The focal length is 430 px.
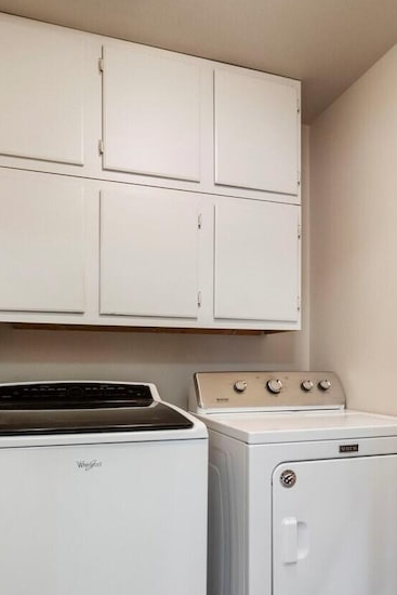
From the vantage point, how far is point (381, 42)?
205cm

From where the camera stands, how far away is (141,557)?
1.12m

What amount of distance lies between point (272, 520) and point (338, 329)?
47.4 inches

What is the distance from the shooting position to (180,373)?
87.4 inches

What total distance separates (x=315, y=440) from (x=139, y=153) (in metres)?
1.33

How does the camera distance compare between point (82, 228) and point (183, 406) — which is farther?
point (183, 406)

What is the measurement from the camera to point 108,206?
184cm

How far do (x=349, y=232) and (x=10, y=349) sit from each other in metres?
1.73

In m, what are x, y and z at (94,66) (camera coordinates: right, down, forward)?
(-0.42, -0.89, 1.91)

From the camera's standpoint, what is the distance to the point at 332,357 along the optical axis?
89.1 inches

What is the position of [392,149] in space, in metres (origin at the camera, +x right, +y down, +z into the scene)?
(0.83, -0.60, 2.00)

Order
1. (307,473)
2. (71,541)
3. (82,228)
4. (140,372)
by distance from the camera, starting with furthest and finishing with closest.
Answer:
1. (140,372)
2. (82,228)
3. (307,473)
4. (71,541)

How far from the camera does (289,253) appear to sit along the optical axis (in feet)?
6.85

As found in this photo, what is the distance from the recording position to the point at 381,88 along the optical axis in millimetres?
2108

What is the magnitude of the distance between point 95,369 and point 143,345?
0.27m

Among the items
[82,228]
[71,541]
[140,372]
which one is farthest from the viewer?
[140,372]

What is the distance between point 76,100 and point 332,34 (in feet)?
3.52

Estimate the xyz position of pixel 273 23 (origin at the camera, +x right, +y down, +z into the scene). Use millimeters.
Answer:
(292, -1046, 1921)

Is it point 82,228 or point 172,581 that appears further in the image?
point 82,228

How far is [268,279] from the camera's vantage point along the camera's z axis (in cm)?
204

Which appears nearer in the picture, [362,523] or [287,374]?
[362,523]

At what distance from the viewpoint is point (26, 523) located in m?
1.05

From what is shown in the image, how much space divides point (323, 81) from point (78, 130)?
1223 millimetres
